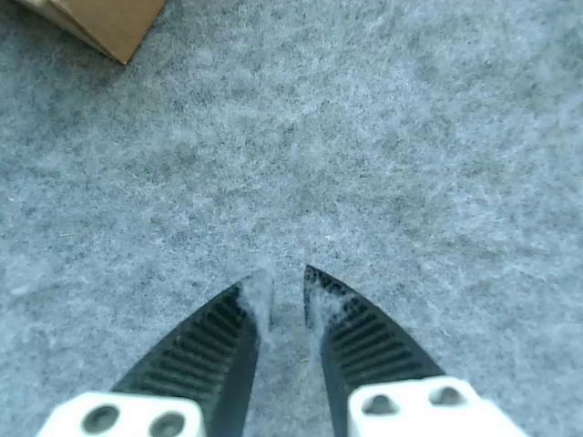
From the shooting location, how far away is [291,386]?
129 millimetres

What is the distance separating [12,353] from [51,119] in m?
0.082

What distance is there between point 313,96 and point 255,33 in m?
0.030

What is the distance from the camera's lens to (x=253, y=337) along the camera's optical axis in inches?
4.09

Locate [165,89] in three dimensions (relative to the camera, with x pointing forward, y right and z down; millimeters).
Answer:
(141, -43, -44)

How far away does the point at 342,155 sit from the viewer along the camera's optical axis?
0.433 feet

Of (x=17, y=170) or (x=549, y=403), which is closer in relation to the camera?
(x=549, y=403)

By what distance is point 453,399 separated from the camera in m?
0.077

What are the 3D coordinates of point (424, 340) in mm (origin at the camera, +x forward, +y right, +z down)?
(125, 40, 38)

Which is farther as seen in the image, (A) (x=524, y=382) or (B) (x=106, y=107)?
(B) (x=106, y=107)

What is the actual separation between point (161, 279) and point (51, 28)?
0.099 m

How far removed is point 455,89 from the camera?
129mm

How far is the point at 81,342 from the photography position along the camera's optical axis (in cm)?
13.8

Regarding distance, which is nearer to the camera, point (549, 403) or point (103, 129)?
point (549, 403)

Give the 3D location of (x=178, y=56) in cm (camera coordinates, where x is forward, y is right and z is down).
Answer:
(14.1, -3.9, -5.5)

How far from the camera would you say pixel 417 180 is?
0.129 metres

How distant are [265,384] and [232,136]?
3.18 inches

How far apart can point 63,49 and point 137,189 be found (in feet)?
0.193

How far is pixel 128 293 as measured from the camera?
137mm

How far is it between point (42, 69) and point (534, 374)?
0.623 ft

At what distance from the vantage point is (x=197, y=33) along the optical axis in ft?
0.463
